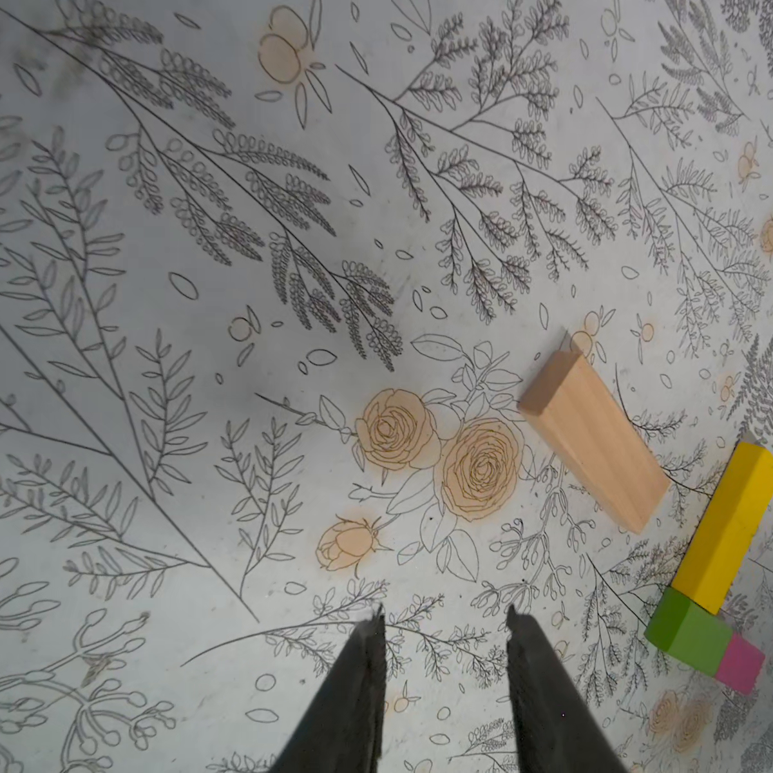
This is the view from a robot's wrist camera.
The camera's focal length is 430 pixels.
The tan block lies to the gripper's right.
Moving straight along its axis, the tool tip reaches the level of the tan block after 0.086 meters.
